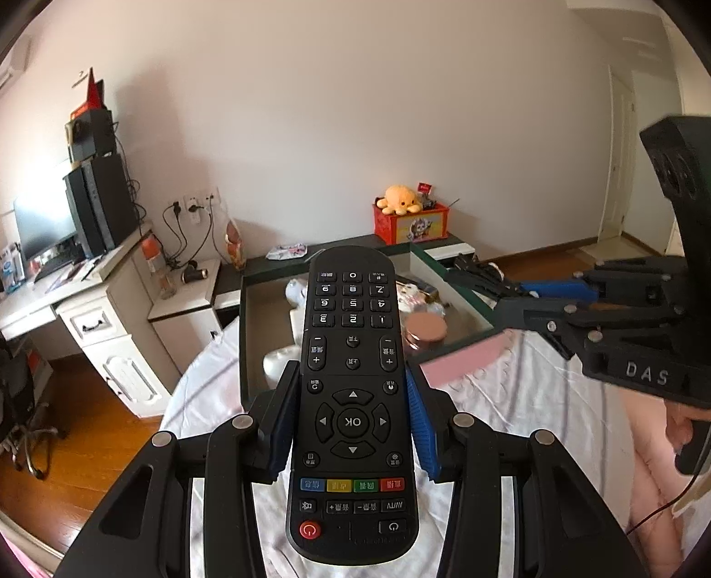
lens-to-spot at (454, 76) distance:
44 in
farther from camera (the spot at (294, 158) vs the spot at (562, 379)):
The spot at (294, 158)
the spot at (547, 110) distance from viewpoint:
54 in
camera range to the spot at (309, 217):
51 in
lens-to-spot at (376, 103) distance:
44 in
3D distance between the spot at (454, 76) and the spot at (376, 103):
20 in
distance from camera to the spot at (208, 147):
39 in
